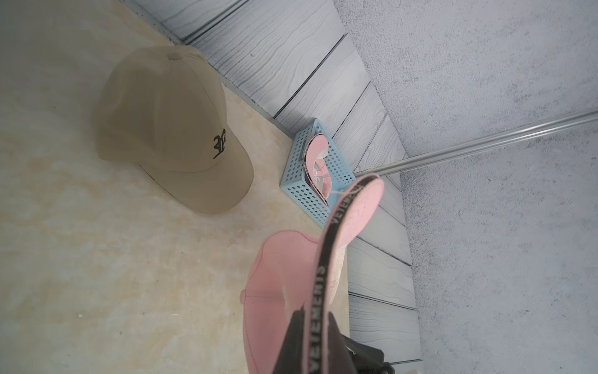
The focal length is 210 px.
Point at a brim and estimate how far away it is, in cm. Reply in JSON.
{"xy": [212, 190], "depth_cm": 35.7}
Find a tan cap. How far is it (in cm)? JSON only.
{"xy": [158, 121], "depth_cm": 23.7}
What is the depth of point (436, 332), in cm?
62.2
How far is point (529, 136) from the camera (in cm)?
58.9
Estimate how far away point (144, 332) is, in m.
0.27
